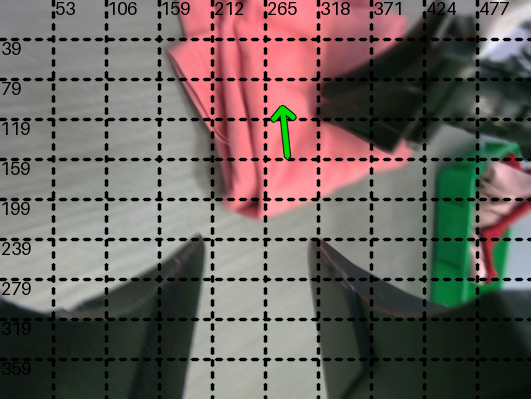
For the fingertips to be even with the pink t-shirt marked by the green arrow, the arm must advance 158 millimeters.
